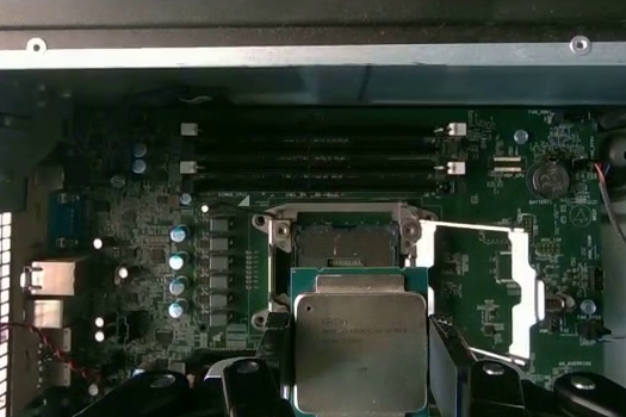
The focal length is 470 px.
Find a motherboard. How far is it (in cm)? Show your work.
Pixel: (204, 207)
Endpoints: (49, 241), (598, 247)
Size in pixels = √((598 − 49)² + (247 − 241)²) = 549 px
True size ≈ 30.3 cm
Depth = focal length × true size ÷ size in pixels = 470 × 30.3 ÷ 549 = 25.9 cm
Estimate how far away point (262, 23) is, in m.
0.12
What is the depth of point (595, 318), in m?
0.26
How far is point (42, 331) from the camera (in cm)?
24.2
